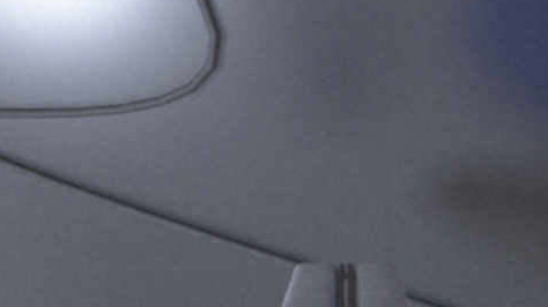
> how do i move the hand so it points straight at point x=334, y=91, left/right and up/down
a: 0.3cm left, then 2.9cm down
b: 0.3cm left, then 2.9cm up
b: 0.3cm left, then 2.9cm up
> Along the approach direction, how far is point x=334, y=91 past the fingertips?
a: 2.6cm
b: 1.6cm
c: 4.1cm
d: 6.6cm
d: 6.6cm
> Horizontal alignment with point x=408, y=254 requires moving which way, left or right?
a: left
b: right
b: right
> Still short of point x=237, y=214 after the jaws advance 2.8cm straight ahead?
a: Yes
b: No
a: Yes
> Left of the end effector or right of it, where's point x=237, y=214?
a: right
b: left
b: left
